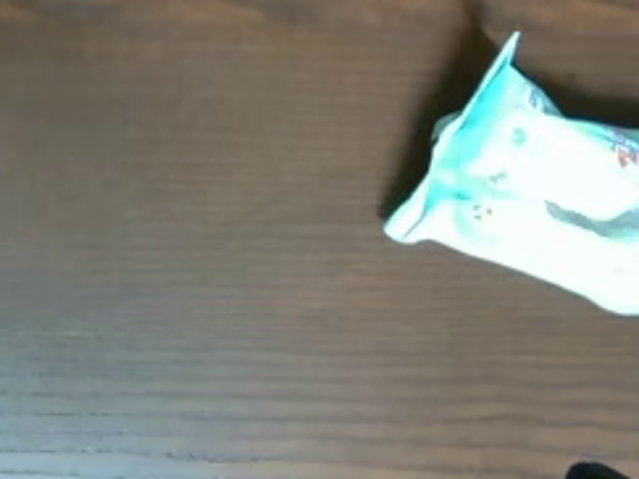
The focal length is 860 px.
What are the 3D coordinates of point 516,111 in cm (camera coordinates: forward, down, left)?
(32.0, -4.5, -6.6)

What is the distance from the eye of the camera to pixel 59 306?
0.993 ft

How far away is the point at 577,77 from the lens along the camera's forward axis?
37.2 cm

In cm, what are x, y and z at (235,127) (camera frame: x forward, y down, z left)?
(32.2, -4.2, 3.2)

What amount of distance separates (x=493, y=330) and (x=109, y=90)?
0.597ft

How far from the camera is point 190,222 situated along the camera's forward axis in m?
0.32

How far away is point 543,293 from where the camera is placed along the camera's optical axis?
375mm

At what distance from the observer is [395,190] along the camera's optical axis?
34.8 centimetres

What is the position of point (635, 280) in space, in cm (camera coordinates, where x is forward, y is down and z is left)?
(35.3, 1.5, -11.5)

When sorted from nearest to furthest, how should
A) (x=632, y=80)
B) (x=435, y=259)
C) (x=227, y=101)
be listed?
(x=227, y=101), (x=435, y=259), (x=632, y=80)

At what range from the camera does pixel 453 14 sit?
1.149 ft

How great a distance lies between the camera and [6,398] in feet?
0.98

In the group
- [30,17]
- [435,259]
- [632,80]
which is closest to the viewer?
[30,17]

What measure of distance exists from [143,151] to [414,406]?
0.489 ft

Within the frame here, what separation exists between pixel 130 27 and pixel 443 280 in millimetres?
158

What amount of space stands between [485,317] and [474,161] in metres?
0.07

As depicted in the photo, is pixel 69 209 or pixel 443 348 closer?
pixel 69 209

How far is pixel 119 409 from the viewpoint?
0.31 meters

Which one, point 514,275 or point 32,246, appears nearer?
point 32,246

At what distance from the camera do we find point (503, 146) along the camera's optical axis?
0.32m

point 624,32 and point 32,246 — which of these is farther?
point 624,32

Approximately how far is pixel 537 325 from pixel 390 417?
72 millimetres

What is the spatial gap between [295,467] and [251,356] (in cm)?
4.8
